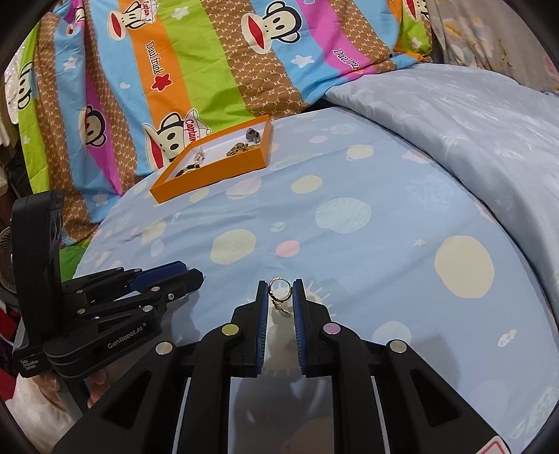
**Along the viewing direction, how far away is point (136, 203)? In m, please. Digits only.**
0.396

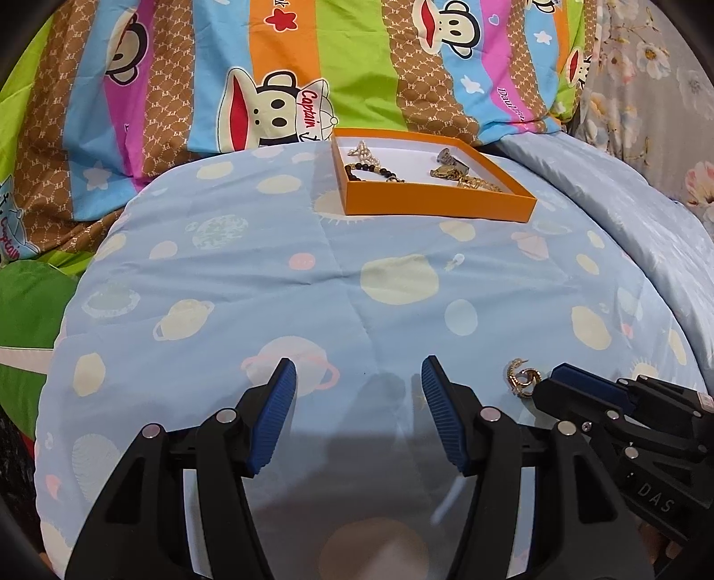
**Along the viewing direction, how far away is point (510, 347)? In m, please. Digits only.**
0.150

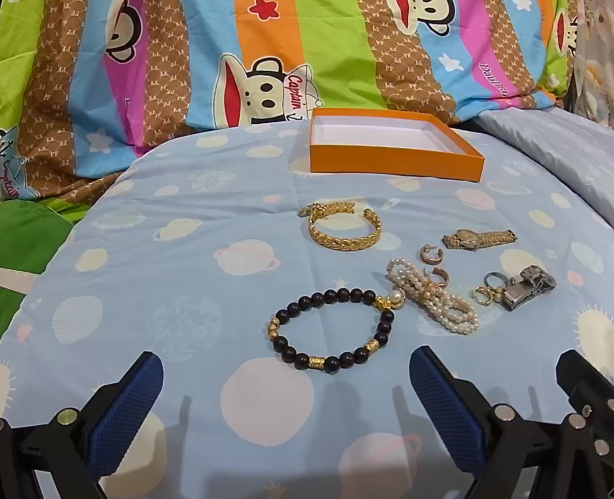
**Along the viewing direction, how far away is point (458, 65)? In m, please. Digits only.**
0.559

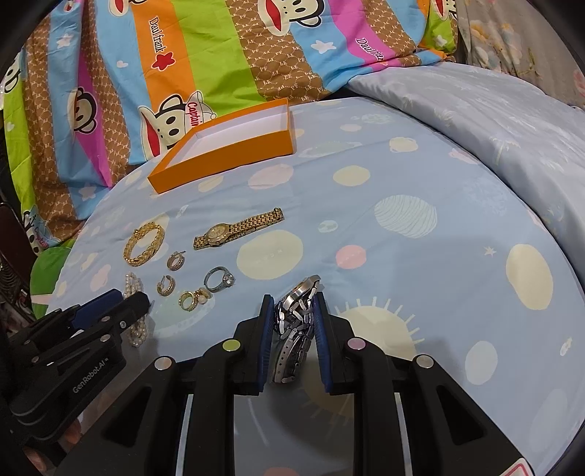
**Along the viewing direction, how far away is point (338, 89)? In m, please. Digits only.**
0.414

